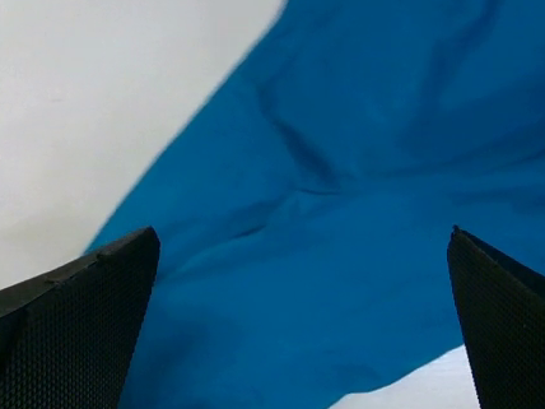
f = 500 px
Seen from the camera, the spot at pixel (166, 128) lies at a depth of 34cm.
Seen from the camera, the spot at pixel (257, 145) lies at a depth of 30cm.
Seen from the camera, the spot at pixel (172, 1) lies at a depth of 31cm.
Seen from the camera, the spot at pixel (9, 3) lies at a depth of 40cm.
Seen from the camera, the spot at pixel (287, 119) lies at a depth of 28cm.
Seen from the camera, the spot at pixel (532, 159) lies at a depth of 22cm.
